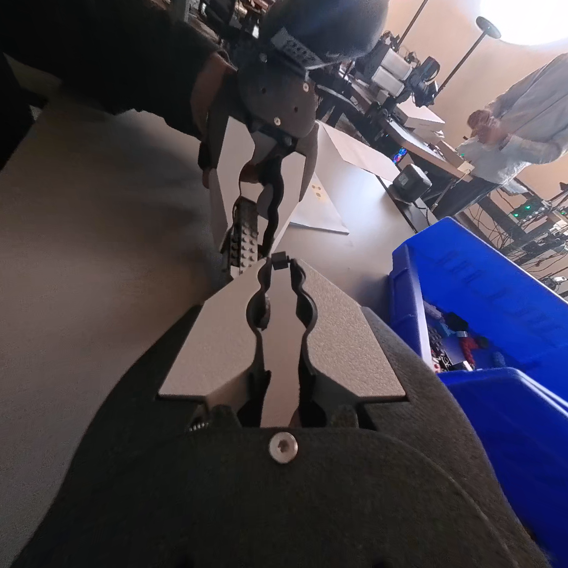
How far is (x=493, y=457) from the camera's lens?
6.74 inches

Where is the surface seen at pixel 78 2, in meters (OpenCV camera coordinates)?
(-0.181, -0.248, 0.210)

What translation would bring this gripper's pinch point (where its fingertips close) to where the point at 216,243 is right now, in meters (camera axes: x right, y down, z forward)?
(-0.055, -0.019, 0.047)

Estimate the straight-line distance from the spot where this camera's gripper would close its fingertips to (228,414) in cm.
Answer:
10.6

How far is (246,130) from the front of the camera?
0.189 metres

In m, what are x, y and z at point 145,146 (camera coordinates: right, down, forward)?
(-0.155, -0.154, 0.268)

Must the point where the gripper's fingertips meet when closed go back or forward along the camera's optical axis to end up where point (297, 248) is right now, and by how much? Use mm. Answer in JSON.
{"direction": "forward", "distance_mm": 136}

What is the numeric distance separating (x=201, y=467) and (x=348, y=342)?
0.176 ft

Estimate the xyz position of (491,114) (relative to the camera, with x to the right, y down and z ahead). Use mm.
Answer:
(1232, -1005, 1417)

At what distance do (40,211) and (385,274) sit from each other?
371 millimetres

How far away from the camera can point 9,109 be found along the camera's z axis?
0.686 ft

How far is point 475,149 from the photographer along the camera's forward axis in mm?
1459

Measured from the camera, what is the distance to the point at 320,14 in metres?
0.126

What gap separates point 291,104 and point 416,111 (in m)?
1.711

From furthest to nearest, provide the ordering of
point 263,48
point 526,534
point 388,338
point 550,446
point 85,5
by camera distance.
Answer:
point 85,5
point 263,48
point 550,446
point 388,338
point 526,534

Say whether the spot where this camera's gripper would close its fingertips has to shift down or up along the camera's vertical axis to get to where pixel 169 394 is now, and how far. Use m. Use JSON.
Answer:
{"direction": "down", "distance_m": 0.044}

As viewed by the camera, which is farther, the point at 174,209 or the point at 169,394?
the point at 174,209

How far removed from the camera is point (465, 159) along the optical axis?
149.9 centimetres

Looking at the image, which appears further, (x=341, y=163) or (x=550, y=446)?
(x=341, y=163)

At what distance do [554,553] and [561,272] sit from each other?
3.785m

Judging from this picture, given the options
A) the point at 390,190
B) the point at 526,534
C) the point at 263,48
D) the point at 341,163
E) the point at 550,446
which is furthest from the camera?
the point at 390,190

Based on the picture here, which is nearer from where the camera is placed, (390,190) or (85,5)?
(85,5)

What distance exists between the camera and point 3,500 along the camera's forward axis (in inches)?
3.90

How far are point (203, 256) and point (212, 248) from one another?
14 millimetres

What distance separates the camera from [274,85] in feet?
0.619

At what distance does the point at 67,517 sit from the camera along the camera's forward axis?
4.4cm

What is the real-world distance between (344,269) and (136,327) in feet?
0.772
